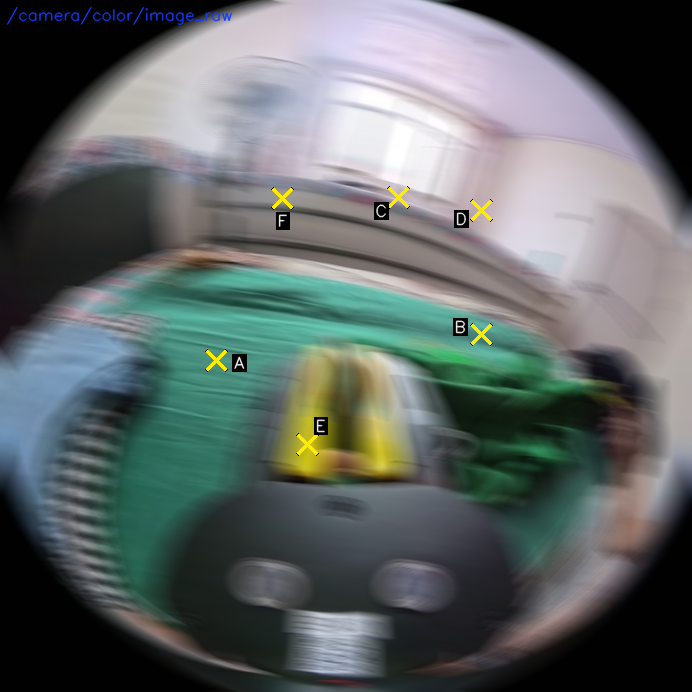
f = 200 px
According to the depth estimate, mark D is 9 ft from the camera.
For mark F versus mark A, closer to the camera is mark A.
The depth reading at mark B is 2 ft.
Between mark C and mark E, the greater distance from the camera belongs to mark C.
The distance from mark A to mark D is 15 ft.
